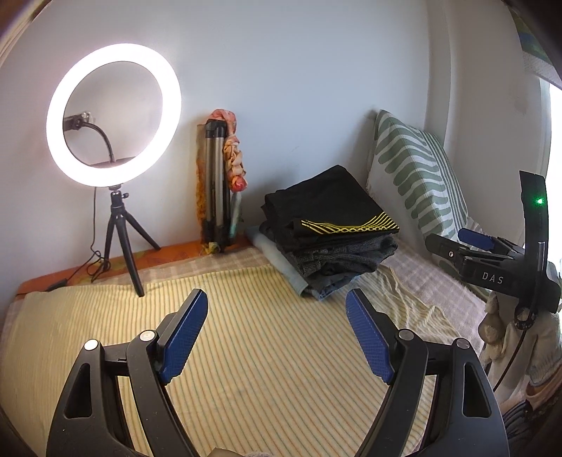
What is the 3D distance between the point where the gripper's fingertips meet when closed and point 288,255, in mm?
292

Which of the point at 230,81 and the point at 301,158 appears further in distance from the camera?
the point at 301,158

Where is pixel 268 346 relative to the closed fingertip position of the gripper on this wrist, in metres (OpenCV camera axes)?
(-0.013, 0.134, 0.160)

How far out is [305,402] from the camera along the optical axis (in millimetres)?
213

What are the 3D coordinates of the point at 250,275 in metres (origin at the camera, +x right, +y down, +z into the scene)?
(-0.053, 0.086, 0.431)

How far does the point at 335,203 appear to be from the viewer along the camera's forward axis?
1.395 ft

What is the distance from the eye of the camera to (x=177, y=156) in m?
0.419

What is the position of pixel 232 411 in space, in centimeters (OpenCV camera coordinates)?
(-5.5, 21.9, 19.5)

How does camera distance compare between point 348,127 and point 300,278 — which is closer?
point 300,278

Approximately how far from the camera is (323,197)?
43.7 centimetres

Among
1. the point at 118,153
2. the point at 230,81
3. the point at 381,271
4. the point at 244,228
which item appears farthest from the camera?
the point at 244,228

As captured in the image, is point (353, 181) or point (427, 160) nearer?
point (353, 181)

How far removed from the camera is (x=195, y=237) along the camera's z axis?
20.78 inches

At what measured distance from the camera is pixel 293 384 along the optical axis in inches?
9.34

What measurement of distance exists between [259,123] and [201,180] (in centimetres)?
19.4

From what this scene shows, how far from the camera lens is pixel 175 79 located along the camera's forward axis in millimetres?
276

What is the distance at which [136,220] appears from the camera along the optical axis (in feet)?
1.333

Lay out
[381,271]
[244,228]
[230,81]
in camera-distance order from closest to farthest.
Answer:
1. [230,81]
2. [381,271]
3. [244,228]

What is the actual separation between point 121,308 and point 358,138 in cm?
80.5

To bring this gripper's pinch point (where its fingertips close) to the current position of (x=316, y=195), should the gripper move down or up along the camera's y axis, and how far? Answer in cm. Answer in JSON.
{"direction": "up", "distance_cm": 11.3}

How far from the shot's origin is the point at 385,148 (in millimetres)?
637

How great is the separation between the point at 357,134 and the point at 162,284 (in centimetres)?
71.0

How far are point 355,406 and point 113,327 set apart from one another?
0.391 m

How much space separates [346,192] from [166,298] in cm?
42.4

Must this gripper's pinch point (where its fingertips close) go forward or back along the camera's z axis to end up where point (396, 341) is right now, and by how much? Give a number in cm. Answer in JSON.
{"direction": "back", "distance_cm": 6.4}

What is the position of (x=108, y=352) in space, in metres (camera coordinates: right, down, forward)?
(-0.067, 0.047, 0.056)

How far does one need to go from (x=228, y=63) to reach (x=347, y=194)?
399 millimetres
